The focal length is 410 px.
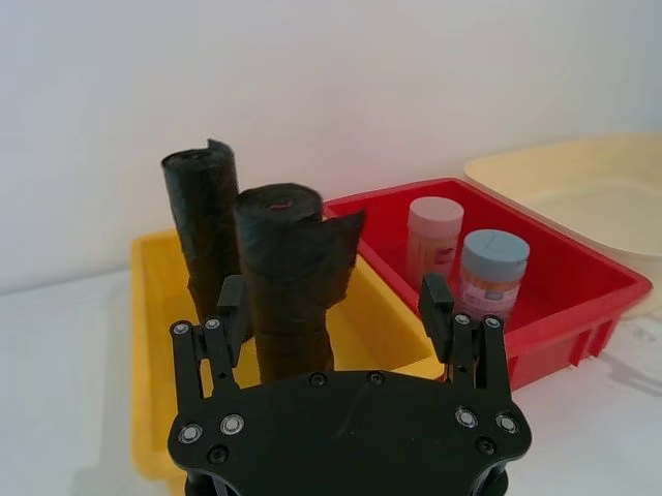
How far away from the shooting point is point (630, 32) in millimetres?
631

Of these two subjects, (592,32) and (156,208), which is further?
(592,32)

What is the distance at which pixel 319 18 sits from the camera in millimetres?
416

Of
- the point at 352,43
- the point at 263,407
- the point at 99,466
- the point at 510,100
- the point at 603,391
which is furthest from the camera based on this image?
the point at 510,100

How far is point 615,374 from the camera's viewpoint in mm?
354

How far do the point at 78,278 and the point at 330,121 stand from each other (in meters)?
0.32

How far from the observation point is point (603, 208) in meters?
0.62

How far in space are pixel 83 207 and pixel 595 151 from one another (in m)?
0.72

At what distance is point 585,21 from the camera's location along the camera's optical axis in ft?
1.92

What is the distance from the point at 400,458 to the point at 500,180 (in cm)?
56.1

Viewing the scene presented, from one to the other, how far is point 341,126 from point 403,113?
93 millimetres

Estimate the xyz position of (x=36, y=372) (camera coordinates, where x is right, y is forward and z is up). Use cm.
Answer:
(-23.3, 32.0, -9.8)

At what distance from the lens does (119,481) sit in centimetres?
25.0

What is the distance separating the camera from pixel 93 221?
393 millimetres

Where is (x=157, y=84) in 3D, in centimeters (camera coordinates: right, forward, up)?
(-15.7, 36.8, 15.1)

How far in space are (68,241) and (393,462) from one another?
40.4 cm

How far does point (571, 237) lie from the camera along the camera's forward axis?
373mm

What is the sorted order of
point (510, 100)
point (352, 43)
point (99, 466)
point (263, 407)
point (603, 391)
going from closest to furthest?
point (263, 407), point (99, 466), point (603, 391), point (352, 43), point (510, 100)

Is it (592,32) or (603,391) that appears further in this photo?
(592,32)

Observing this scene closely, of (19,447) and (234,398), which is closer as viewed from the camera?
(234,398)

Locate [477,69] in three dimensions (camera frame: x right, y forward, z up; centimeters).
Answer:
(19.9, 54.6, 24.3)

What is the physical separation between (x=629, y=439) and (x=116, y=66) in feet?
1.66

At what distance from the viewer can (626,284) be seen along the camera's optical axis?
0.32 m
